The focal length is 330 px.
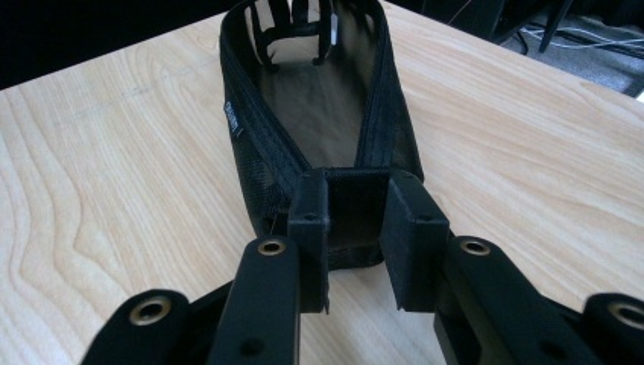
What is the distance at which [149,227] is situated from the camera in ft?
0.599

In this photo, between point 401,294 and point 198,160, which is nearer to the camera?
point 401,294

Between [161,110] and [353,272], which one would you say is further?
[161,110]

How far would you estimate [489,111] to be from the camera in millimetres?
242

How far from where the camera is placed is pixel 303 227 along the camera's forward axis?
7.4 cm

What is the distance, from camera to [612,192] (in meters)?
0.192

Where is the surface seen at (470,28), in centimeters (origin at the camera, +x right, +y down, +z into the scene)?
(56.1, -58.0, 123.8)

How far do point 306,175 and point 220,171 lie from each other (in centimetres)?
12.8

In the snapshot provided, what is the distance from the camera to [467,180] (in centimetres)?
20.0

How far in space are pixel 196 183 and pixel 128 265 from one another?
0.059m

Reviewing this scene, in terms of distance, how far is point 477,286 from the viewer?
0.198 feet

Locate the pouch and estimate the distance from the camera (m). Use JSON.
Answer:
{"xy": [322, 114], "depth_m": 0.237}

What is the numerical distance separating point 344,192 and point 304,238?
0.025m

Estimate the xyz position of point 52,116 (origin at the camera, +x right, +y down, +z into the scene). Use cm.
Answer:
(-20.5, -5.0, 24.9)

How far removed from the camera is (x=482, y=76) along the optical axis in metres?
0.272

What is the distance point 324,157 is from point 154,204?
10.5 centimetres

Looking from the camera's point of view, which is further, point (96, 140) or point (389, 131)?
point (96, 140)

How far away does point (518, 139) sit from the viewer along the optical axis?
223mm
